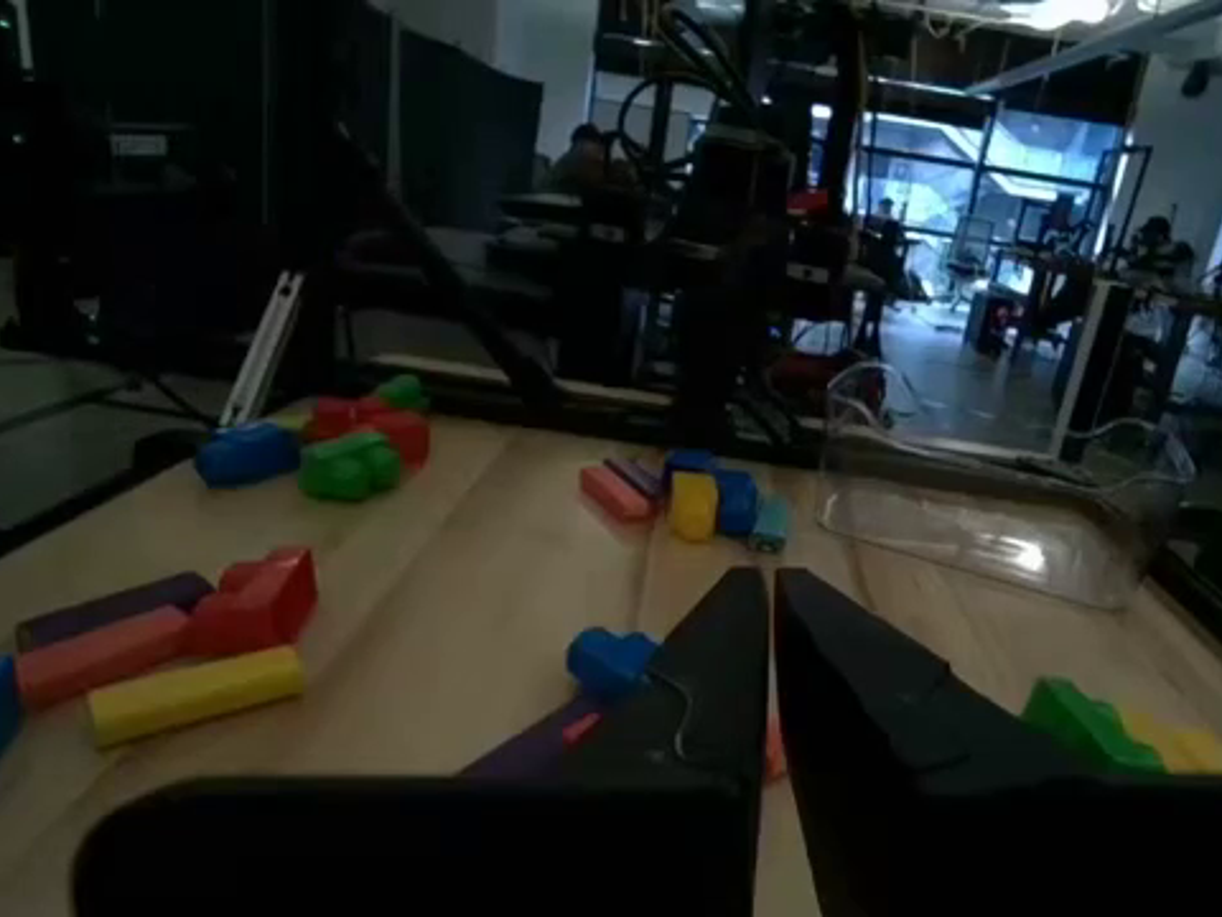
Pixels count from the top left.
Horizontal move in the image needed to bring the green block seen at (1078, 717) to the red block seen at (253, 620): left.
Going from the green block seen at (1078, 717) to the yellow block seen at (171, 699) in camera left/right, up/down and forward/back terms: 388 millimeters left, 23 millimeters up and 54 millimeters back.
